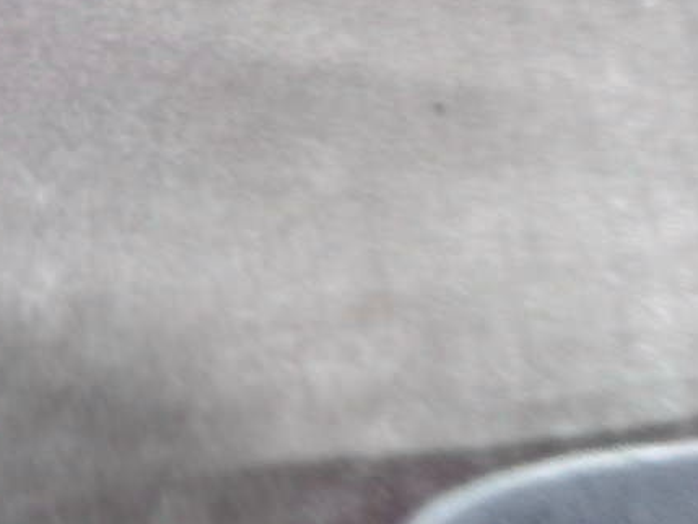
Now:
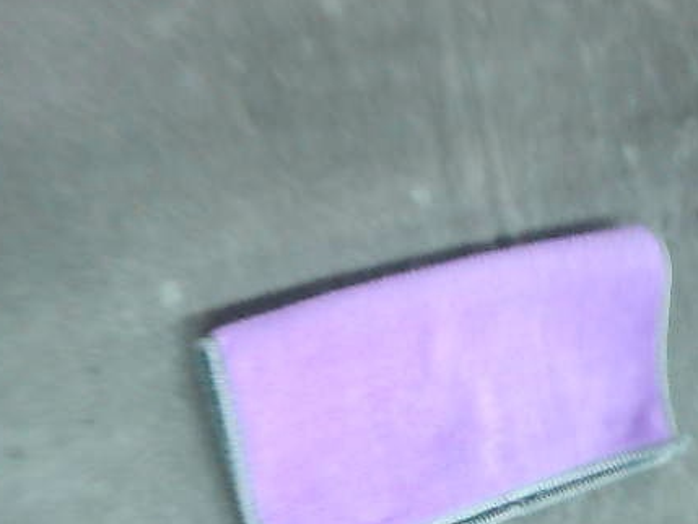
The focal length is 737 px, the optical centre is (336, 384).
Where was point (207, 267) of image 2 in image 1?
out of view
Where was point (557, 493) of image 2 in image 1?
out of view
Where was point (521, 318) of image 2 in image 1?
out of view
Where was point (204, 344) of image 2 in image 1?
out of view
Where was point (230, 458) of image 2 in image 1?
out of view
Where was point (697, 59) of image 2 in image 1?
out of view
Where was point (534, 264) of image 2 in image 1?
out of view
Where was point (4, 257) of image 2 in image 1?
out of view
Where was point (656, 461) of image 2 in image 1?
out of view
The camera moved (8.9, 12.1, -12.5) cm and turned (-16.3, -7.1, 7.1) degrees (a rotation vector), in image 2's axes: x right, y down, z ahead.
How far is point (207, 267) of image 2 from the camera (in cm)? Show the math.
In image 1: out of view, so can't triangulate
Estimated depth ≈ 31.2 cm
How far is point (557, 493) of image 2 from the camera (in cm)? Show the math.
In image 1: out of view, so can't triangulate
Estimated depth ≈ 37.7 cm
